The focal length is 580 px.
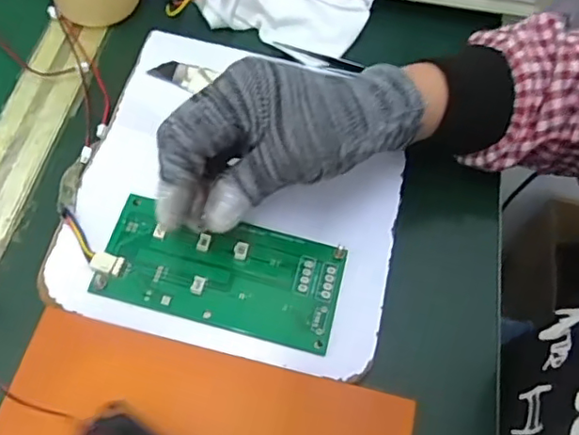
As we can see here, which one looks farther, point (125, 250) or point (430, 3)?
point (430, 3)

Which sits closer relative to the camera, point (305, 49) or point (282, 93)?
point (282, 93)

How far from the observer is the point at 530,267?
1031mm

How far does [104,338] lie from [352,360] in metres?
0.13

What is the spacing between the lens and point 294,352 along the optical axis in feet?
1.02

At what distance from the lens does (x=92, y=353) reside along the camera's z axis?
30.0 cm

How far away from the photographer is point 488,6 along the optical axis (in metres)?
0.44

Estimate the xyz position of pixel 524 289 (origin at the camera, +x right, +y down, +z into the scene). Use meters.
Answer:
(0.412, 0.126, 1.021)

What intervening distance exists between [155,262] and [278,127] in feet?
0.36

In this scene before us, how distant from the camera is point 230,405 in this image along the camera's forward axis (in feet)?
0.98

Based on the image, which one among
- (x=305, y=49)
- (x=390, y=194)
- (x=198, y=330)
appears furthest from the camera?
(x=305, y=49)

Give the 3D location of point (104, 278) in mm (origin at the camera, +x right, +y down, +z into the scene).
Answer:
(-102, 33, 316)

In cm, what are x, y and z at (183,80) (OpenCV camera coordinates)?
(-7.2, -9.3, 38.9)

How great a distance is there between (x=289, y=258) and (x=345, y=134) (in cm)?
8.6

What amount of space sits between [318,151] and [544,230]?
861mm

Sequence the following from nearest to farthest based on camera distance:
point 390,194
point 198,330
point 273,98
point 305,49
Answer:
point 273,98 → point 198,330 → point 390,194 → point 305,49

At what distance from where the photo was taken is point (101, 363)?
0.976ft

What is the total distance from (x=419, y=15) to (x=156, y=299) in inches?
11.72

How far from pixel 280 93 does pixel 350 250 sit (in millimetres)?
110

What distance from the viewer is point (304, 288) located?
328 millimetres

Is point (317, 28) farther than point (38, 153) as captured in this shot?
Yes

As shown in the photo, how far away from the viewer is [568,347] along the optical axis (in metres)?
0.28

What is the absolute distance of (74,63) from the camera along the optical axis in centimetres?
40.7
